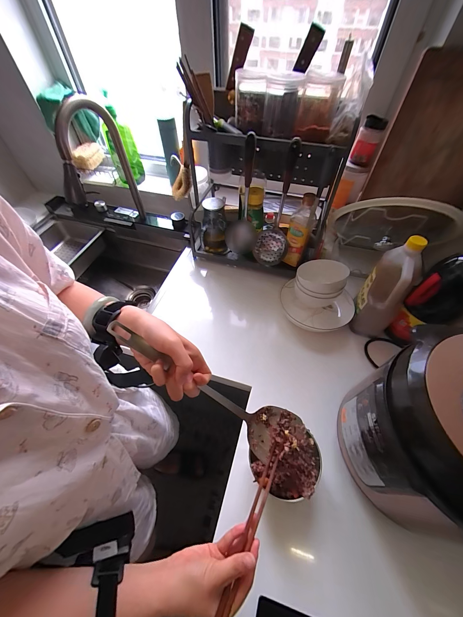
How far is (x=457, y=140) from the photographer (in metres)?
0.545

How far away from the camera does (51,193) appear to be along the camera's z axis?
3.446 feet

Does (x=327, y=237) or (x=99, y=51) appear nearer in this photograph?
(x=327, y=237)

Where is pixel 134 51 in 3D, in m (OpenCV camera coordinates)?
(-0.316, -0.841, 0.771)

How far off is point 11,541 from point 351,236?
879mm

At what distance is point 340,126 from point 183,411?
4.340 feet

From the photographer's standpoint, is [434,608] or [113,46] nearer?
[434,608]

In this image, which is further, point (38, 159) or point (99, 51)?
point (38, 159)

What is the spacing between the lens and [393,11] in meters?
0.549

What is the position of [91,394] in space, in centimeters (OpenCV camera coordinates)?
(-16.3, 10.0, 27.5)

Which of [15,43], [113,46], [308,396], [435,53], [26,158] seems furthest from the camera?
[308,396]

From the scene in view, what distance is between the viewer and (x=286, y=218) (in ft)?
2.797

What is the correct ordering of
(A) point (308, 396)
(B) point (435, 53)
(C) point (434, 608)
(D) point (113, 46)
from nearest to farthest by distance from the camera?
(C) point (434, 608)
(B) point (435, 53)
(D) point (113, 46)
(A) point (308, 396)

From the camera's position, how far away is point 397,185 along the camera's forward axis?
63.0 centimetres

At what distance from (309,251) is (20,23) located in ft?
3.634

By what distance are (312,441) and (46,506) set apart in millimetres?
413

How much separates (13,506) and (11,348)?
127 millimetres

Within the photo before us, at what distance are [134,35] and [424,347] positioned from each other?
3.836ft

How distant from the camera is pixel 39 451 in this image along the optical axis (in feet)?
0.739

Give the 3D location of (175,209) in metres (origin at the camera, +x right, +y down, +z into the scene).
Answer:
(-0.215, -0.382, 0.910)

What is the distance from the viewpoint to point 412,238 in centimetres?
51.3

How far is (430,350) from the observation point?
329 millimetres

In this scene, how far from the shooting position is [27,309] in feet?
0.712
